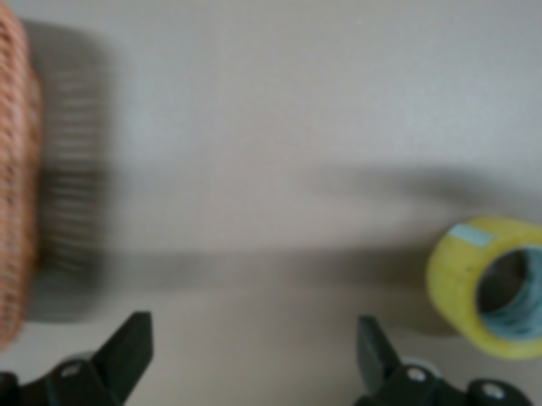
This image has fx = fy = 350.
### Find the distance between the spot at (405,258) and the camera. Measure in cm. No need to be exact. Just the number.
31

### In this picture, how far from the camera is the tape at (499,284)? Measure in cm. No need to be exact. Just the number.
31

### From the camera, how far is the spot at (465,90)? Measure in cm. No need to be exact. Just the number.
28

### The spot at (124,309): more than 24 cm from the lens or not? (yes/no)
yes

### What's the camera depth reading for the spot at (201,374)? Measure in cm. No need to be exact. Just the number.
32

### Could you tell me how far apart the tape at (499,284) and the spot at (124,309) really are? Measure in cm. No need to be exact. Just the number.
34

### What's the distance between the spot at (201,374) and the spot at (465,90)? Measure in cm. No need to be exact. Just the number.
34

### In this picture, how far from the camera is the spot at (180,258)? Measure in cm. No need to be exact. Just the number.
30

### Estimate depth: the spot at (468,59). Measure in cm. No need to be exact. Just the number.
28

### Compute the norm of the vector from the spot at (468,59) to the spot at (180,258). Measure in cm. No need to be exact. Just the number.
29

